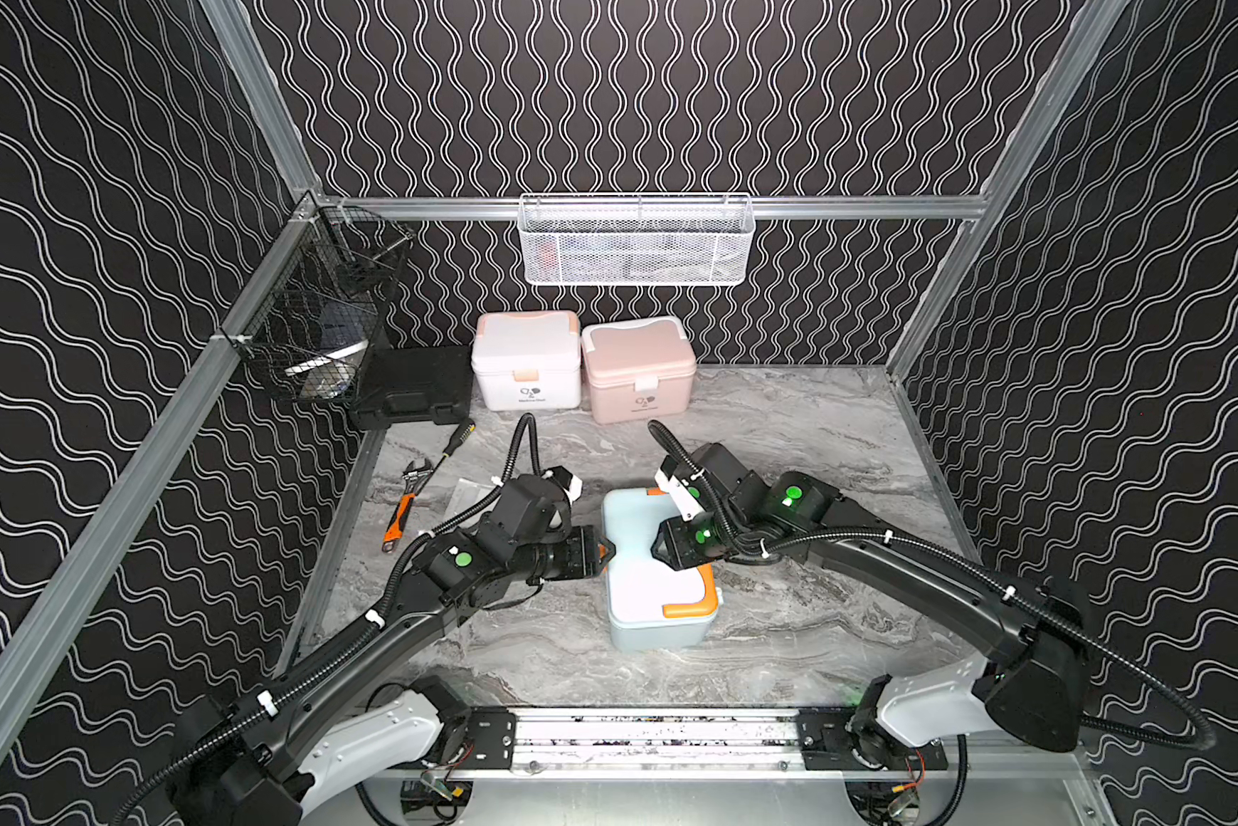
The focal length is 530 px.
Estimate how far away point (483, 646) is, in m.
0.85
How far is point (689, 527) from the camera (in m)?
0.67
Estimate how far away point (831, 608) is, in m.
0.88
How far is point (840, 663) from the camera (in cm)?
83.3
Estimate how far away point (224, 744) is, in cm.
39.3
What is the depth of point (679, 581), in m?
0.76
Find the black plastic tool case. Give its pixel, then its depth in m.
(402, 386), 1.132 m
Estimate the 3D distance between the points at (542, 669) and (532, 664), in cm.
1.9
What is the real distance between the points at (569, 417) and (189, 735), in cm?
80.9
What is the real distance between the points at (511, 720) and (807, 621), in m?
0.49
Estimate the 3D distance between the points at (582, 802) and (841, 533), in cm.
53.3
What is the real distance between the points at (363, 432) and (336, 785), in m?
0.79
